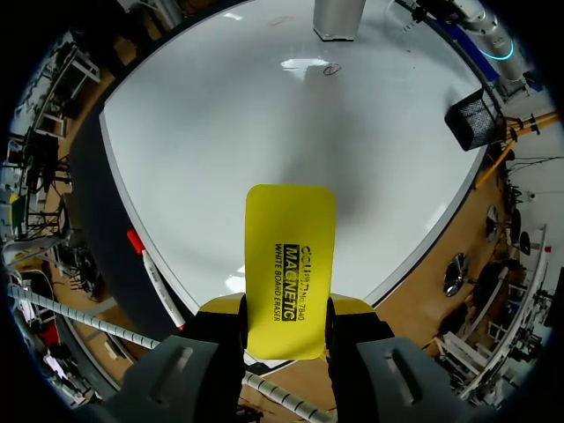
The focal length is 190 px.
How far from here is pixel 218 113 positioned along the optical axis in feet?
0.64

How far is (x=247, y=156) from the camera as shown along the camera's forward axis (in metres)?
0.20

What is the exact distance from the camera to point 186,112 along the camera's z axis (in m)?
0.20

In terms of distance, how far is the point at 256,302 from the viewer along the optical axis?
0.09 m

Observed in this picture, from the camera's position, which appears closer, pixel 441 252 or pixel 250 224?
pixel 250 224

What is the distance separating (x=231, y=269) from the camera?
7.76 inches

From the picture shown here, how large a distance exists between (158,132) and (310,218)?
24.8 centimetres

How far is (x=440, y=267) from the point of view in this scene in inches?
8.28

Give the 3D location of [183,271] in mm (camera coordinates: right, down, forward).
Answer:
(-127, 69, 197)

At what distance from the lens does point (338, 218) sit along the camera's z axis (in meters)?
0.20

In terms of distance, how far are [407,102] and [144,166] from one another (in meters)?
0.39

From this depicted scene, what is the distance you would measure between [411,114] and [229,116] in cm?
25.4

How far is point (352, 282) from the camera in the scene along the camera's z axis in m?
0.20

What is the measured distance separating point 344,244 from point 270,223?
5.18 inches

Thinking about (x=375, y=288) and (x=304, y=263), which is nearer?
(x=304, y=263)

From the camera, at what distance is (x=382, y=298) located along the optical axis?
210 mm

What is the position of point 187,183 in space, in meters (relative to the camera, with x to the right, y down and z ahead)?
(-0.118, -0.038, 0.196)

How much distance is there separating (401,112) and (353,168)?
0.414ft

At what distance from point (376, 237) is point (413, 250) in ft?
0.21

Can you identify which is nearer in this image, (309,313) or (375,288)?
(309,313)

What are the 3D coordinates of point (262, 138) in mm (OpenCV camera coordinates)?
(-28, -87, 196)
